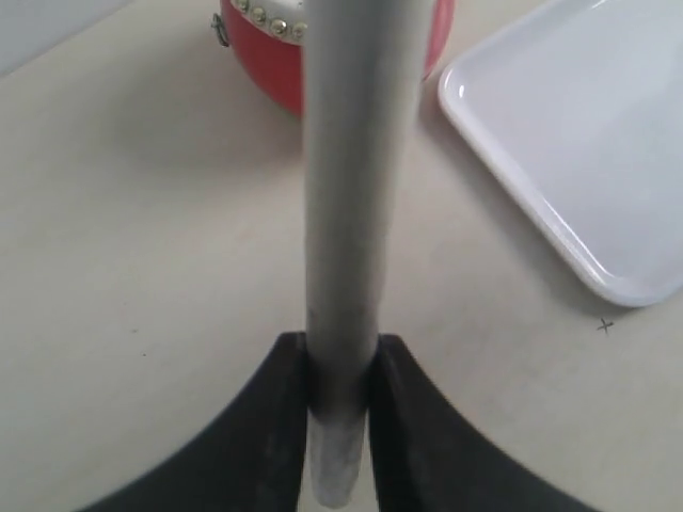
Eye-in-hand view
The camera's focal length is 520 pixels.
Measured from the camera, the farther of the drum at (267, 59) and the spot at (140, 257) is the spot at (140, 257).
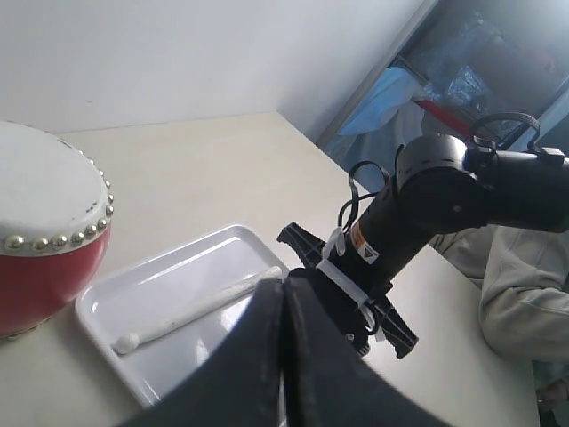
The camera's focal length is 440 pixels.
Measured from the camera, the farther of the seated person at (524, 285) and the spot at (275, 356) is the seated person at (524, 285).
